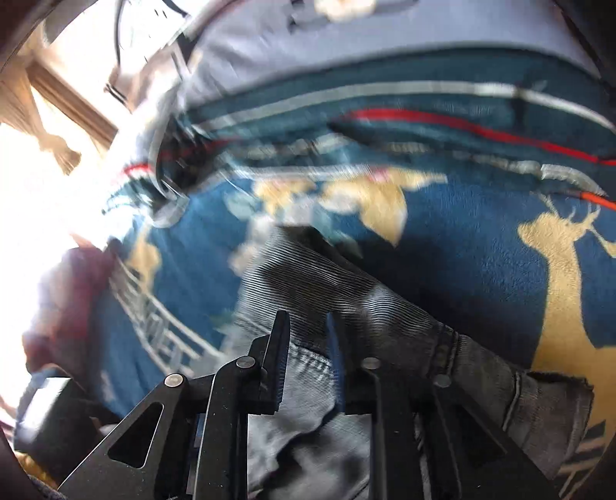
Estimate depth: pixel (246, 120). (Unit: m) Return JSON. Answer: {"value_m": 0.270}
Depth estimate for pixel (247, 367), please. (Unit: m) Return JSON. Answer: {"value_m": 0.076}
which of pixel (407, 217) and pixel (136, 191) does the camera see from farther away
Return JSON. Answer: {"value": "pixel (136, 191)"}
